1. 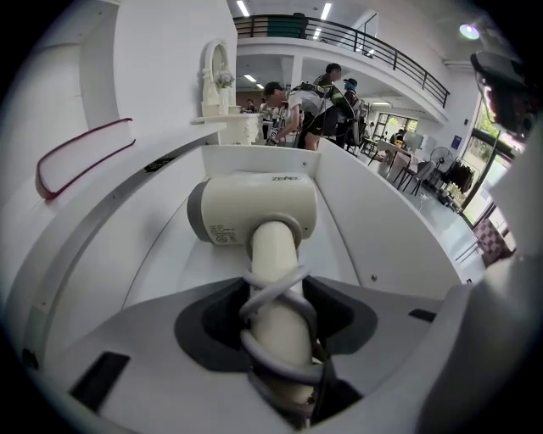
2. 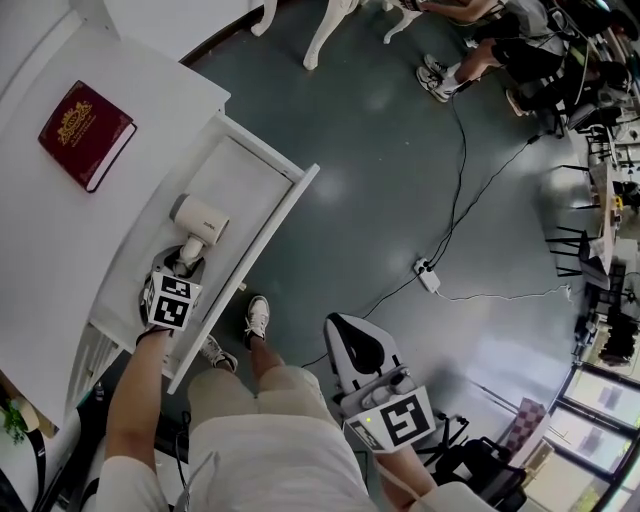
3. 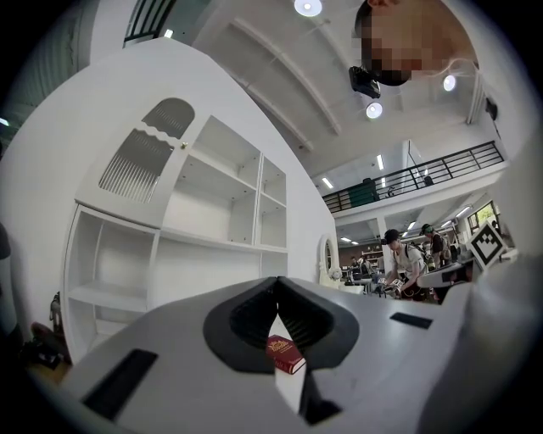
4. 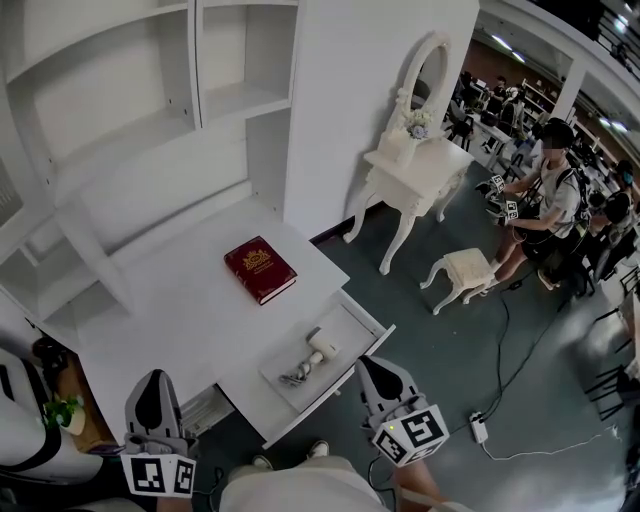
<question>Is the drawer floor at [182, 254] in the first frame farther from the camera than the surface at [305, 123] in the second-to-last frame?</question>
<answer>nope</answer>
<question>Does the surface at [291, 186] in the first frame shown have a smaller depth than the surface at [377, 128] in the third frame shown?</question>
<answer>yep</answer>
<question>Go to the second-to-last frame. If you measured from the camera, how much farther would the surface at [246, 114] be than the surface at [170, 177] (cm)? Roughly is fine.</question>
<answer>approx. 83 cm</answer>
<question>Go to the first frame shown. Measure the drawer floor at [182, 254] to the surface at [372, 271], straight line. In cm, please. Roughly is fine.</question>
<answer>approx. 22 cm</answer>
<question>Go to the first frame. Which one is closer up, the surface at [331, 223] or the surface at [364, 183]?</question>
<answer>the surface at [364, 183]</answer>
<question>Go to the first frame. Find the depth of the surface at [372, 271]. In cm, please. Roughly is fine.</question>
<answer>approx. 11 cm</answer>
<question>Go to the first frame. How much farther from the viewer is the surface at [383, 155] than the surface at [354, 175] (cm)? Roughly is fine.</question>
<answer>approx. 306 cm</answer>
